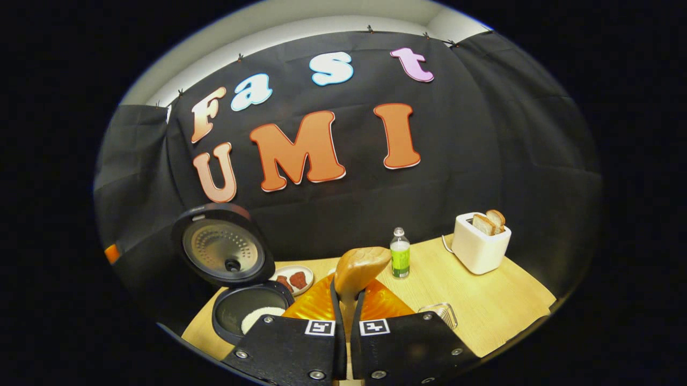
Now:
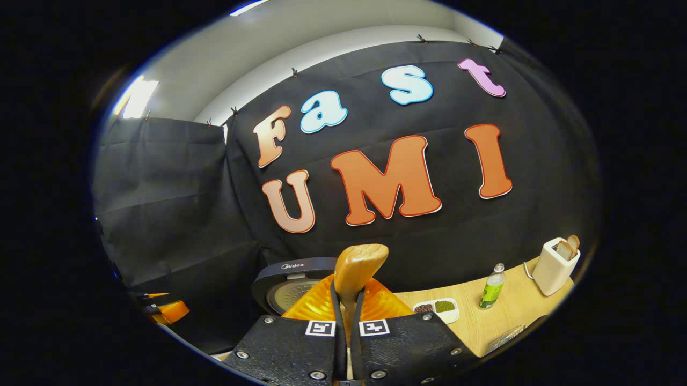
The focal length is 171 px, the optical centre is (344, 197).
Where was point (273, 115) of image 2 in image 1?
[211, 95]
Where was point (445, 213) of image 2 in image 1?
[350, 180]
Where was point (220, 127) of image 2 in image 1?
[165, 108]
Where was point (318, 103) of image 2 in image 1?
[249, 84]
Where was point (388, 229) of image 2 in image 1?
[299, 195]
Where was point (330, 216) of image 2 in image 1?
[248, 183]
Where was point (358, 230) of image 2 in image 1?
[273, 196]
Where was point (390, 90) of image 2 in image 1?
[314, 73]
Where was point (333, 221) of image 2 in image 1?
[251, 188]
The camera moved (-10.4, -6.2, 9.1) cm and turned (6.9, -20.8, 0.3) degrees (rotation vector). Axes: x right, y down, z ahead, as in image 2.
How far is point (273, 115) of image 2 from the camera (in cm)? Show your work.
Match in image 1: (211, 95)
Lens distortion: too large to triangulate
Depth ≈ 77.3 cm
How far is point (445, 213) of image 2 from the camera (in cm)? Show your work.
Match in image 1: (350, 180)
Lens distortion: too large to triangulate
Depth ≈ 53.1 cm
